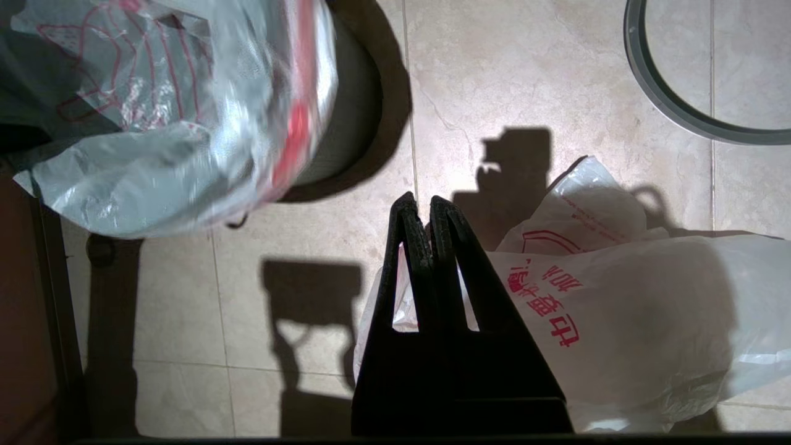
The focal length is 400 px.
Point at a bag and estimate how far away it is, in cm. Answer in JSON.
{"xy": [655, 311], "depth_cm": 30.6}
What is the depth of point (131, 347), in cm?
63.5
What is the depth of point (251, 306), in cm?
55.1
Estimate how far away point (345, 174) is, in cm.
49.5
